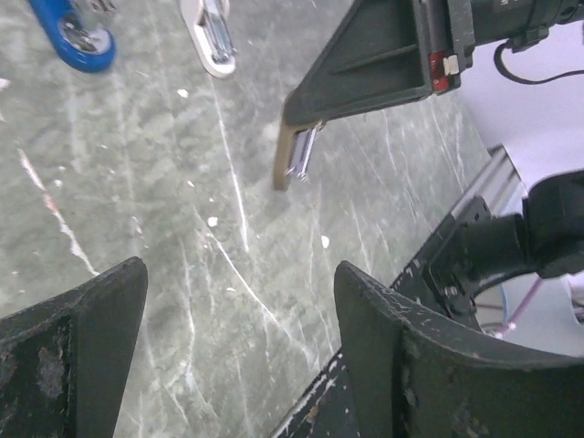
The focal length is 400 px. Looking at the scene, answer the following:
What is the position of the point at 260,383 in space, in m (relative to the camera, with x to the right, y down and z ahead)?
(-0.021, 0.106, 0.252)

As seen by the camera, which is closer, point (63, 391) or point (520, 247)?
point (63, 391)

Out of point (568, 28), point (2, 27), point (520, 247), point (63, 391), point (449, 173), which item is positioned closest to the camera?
point (63, 391)

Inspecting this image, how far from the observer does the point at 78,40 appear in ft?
0.726

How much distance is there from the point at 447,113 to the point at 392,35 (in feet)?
1.309

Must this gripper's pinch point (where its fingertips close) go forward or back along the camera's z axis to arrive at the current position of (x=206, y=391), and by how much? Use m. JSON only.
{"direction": "forward", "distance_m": 0.078}

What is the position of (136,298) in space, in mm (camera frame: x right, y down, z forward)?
(-53, 27, 130)

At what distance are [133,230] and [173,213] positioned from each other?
2.9 centimetres

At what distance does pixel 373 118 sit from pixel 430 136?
0.393ft

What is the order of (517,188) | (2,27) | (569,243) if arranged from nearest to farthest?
(2,27) < (569,243) < (517,188)

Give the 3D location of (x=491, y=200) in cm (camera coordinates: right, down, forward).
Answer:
(28.3, -2.7, 58.9)

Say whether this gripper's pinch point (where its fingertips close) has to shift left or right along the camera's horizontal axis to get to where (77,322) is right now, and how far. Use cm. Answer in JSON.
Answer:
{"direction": "left", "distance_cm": 2.9}

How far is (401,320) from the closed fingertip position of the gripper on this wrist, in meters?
0.073

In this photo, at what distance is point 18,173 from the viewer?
0.621ft

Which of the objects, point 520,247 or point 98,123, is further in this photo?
point 520,247

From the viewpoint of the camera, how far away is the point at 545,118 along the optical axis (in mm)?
631

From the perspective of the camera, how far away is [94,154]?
21.9 cm

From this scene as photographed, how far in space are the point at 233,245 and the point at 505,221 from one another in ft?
1.020

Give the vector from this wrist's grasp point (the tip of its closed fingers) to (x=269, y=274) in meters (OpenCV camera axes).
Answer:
(0.004, 0.021, 0.134)

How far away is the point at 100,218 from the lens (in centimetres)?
21.2

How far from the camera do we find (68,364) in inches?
3.21

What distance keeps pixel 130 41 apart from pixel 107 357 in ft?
0.748

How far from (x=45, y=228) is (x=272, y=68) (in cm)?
23.6

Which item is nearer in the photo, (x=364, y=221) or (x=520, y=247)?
(x=364, y=221)

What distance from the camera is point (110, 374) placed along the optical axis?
107 mm

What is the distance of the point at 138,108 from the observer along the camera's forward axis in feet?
0.811

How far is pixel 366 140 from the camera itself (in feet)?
1.365
